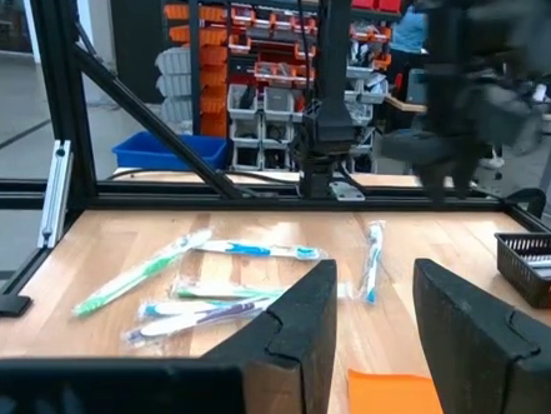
Prompt: How far is the fingertip position from the orange sheet near (395, 403)?
A: 0.28 meters B: 0.18 meters C: 0.11 meters
Response: A

